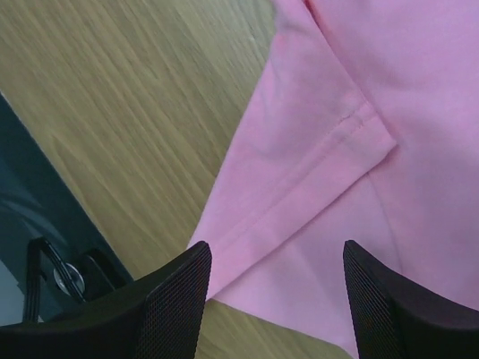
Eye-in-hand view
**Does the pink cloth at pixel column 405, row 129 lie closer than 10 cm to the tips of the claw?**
Yep

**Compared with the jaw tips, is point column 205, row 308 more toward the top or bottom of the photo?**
Bottom

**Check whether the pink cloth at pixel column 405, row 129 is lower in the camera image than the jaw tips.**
Nope

